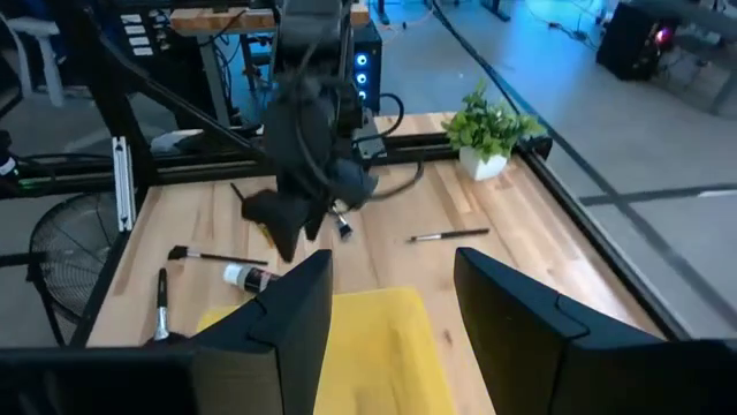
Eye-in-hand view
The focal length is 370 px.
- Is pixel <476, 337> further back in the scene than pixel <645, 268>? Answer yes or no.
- no
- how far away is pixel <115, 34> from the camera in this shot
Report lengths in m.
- approximately 1.49 m
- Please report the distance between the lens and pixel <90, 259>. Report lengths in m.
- approximately 1.10 m
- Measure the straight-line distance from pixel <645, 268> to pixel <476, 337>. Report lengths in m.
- approximately 1.94 m
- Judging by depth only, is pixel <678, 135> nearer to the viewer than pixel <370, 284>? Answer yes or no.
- no
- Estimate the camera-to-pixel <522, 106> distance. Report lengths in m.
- approximately 2.73 m
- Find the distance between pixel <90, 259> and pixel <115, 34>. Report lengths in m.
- approximately 0.95 m
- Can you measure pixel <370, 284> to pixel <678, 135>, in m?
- approximately 2.89 m
